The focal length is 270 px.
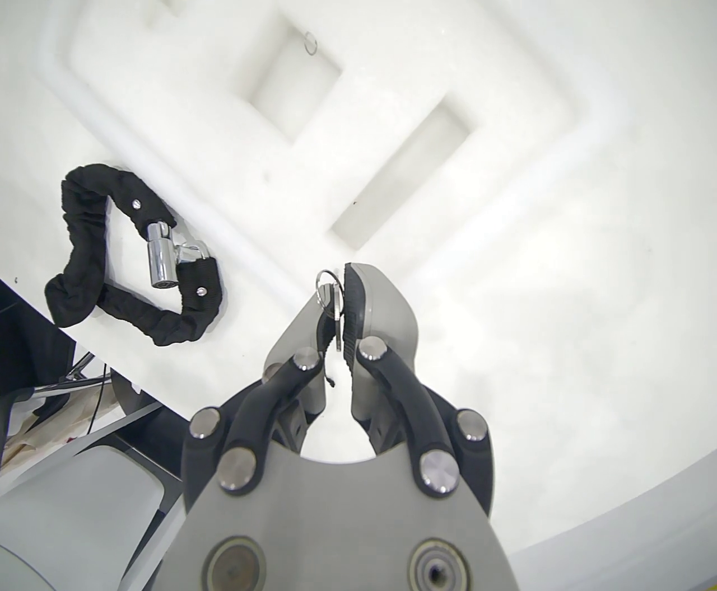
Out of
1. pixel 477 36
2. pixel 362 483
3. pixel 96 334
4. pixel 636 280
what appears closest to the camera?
pixel 362 483

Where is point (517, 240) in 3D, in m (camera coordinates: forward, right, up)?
(0.183, 0.120, 0.033)

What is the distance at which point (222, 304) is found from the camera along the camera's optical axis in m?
0.25

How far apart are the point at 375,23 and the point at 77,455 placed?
625 mm

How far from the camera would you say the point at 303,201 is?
0.17 meters

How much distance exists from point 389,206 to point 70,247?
0.33 m

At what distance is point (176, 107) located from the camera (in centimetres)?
16.0

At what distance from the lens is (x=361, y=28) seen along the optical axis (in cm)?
13.2

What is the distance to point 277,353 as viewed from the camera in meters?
0.10

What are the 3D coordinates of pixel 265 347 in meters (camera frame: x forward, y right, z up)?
(0.264, -0.081, -0.059)

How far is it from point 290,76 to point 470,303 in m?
0.20

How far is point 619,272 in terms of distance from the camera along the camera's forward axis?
0.18 m

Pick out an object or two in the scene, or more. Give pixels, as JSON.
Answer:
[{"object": "chain lock", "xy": [81, 234]}]

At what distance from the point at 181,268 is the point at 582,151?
0.28 meters

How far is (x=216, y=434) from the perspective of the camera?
0.07 m

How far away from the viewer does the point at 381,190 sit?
0.16m

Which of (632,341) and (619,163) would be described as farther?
(632,341)

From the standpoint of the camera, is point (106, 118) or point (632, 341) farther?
point (632, 341)
